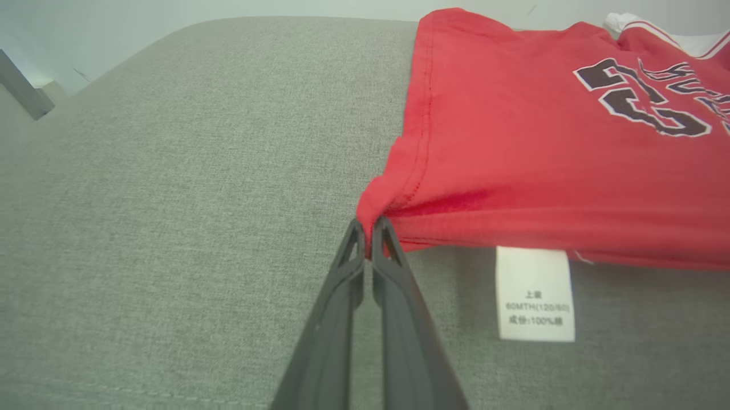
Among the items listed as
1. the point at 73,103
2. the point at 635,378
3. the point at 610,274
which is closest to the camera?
the point at 635,378

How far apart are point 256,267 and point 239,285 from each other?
0.038 feet

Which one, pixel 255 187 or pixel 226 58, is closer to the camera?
pixel 255 187

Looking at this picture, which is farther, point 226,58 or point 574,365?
point 226,58

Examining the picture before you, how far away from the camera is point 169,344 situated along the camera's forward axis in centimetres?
12.0

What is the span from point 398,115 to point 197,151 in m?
0.140

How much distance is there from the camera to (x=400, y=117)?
0.650 ft

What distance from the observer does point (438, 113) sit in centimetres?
19.6

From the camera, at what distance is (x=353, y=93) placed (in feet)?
0.707

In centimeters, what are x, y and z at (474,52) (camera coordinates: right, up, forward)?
(10.4, 15.7, 25.5)

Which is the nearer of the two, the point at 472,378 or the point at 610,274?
the point at 472,378

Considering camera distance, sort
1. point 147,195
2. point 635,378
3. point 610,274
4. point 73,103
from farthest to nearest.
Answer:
point 73,103 > point 147,195 > point 610,274 > point 635,378

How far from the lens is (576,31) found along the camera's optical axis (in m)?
0.280

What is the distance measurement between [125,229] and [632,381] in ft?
0.853

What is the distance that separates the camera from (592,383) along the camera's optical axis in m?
0.111

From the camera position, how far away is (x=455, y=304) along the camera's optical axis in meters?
0.128

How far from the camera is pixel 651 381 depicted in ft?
0.362

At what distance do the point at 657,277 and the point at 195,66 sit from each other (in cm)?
38.1

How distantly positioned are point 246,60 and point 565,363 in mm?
325

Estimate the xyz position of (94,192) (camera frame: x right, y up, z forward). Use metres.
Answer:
(-0.166, 0.016, 0.162)

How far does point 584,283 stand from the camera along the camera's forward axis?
0.436 feet

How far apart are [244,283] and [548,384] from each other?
14.4 cm

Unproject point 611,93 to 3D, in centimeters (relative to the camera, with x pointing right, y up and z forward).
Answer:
(19.6, 10.0, 20.8)
